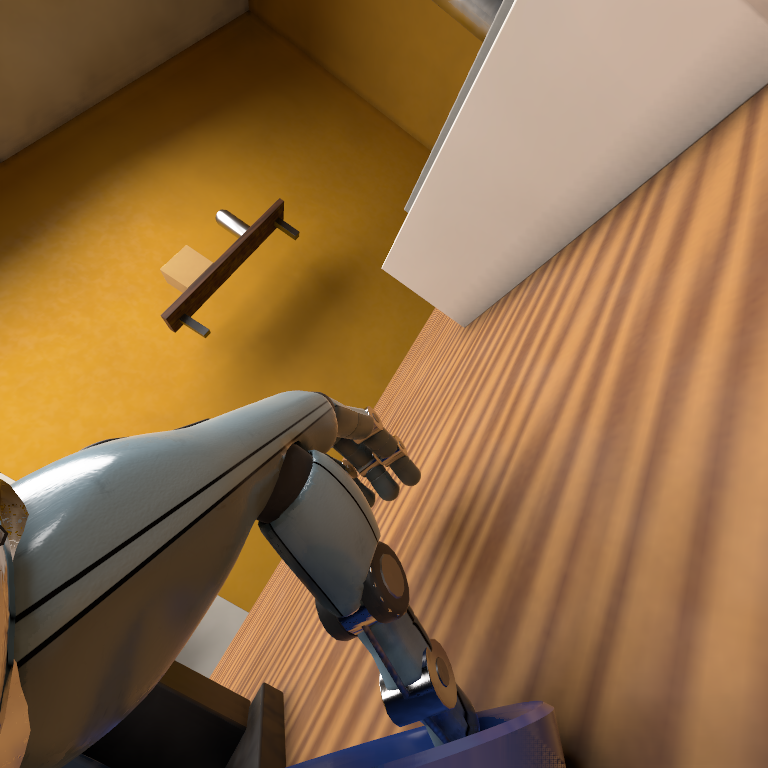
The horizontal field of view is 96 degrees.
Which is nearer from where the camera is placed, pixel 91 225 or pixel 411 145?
pixel 91 225

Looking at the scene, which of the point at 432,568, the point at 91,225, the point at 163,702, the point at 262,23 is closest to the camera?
the point at 432,568

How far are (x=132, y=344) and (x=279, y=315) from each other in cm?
76.9

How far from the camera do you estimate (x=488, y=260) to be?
1.366ft

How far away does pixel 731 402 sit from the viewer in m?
0.12

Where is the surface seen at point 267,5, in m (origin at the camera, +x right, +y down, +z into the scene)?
(-0.858, -2.787, 2.551)

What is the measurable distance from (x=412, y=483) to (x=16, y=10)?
9.159 feet

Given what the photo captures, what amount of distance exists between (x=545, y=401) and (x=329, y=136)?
301.1 centimetres

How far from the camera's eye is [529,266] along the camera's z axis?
1.295ft

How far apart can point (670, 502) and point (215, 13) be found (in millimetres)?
3724

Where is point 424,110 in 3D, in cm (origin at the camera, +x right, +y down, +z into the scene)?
(30.4, -205.0, 259.6)

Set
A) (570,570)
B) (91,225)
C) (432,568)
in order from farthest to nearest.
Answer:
(91,225) → (432,568) → (570,570)

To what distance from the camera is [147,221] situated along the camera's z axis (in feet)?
6.58

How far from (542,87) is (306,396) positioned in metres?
0.30

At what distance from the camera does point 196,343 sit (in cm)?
191.1

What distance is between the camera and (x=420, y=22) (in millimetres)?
2190

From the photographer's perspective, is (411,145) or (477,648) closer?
(477,648)

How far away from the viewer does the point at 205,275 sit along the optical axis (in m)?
1.67

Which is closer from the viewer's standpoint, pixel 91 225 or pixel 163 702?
pixel 163 702

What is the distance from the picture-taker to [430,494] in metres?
0.29

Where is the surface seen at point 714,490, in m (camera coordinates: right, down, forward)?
(0.101, 0.033, 0.106)

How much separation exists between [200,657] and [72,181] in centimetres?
257.0

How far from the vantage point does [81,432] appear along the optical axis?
1655mm
